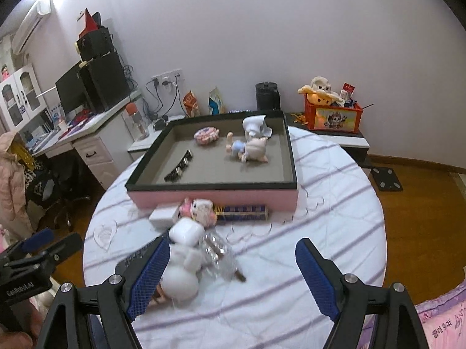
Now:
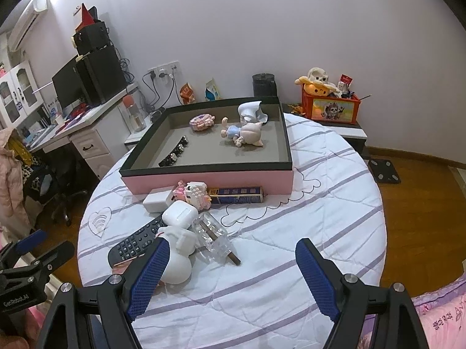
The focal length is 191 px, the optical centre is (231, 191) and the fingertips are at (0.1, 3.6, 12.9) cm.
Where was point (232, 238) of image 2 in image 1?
[237, 256]
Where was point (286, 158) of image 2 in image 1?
[291, 175]
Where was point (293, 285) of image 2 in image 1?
[297, 300]
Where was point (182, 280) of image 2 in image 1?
[189, 296]
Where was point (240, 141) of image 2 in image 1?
[245, 157]
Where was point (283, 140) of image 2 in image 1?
[287, 155]
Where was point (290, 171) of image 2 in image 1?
[295, 190]
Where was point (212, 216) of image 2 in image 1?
[217, 234]
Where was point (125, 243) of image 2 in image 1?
[132, 258]
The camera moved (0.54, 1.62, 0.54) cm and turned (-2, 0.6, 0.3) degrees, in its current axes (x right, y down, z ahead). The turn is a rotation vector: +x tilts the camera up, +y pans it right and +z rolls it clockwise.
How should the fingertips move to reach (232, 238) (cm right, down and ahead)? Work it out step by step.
Same point in image 1: (237, 256)
Lens distortion: too large to triangulate
Estimated depth ≈ 23.9 cm
Right of the camera ≈ 0.1 cm
Down from the camera ≈ 6.1 cm
From the fingertips = (right, down, depth) - fingertips = (0.1, 6.1, 23.9) - (0.1, 3.6, 12.9) = (0.0, 2.5, 11.0) cm
Is that point where the fingertips would close? no
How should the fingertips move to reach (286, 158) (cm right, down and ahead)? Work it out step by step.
Same point in image 1: (291, 175)
Lens distortion: too large to triangulate
Estimated depth ≈ 28.4 cm
Right of the camera ≈ 8.6 cm
Down from the camera ≈ -5.1 cm
From the fingertips = (right, down, depth) - fingertips = (8.6, -5.1, 28.4) - (0.1, 3.6, 12.9) = (8.5, -8.7, 15.5) cm
Is that point where the fingertips would close? no
